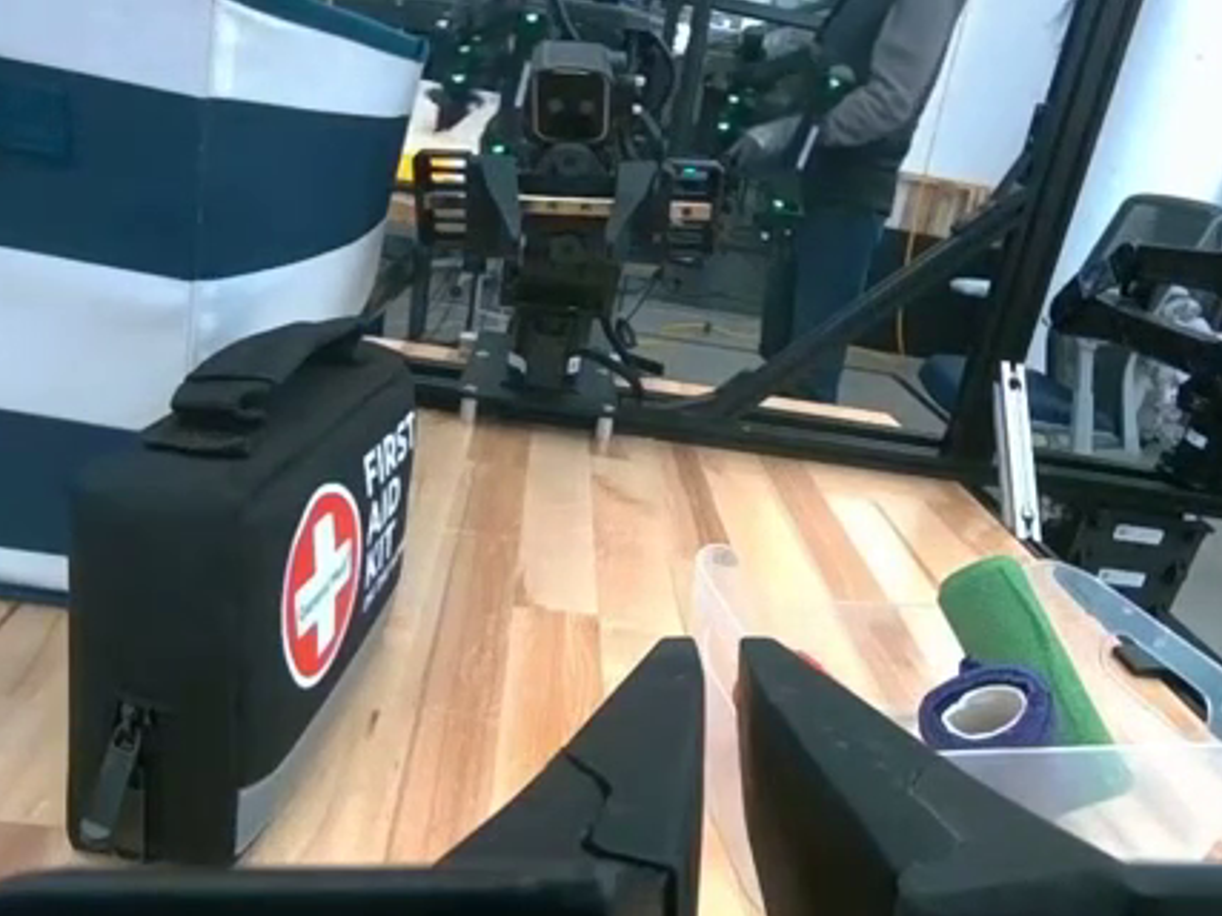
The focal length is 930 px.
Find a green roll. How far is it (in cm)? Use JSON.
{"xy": [1003, 634], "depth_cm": 39.3}
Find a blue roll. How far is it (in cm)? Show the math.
Pixel: (985, 711)
Edges: (921, 707), (1052, 700)
Size in pixels = √((1052 - 921)² + (707 - 700)²) = 131 px
True size ≈ 4.1 cm
Depth = focal length × true size / size in pixels = 930 × 4.1 / 131 = 29.1 cm
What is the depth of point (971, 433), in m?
0.806
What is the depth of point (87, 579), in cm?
24.9
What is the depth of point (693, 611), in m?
0.496
